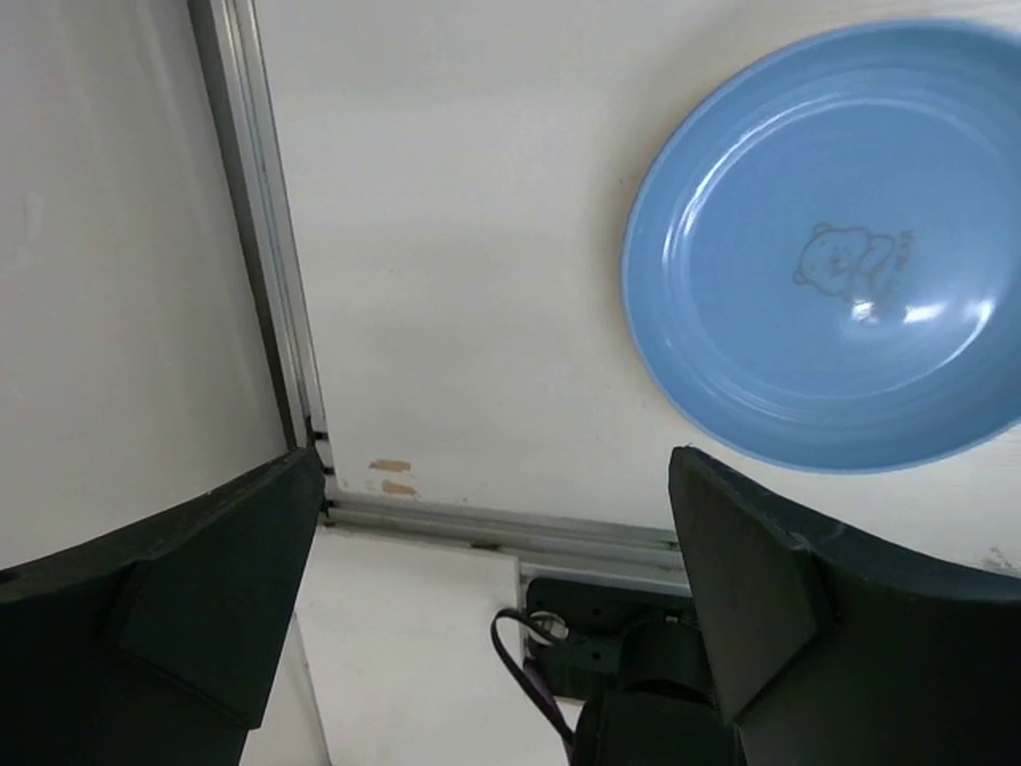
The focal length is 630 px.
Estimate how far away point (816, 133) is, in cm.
27.7
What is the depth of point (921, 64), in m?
0.250
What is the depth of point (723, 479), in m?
0.115
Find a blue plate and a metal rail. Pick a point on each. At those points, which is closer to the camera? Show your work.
Blue plate: pixel (831, 240), depth ≈ 29.3 cm
Metal rail: pixel (272, 240), depth ≈ 40.7 cm
Comparison: 29.3 < 40.7
Closer: blue plate
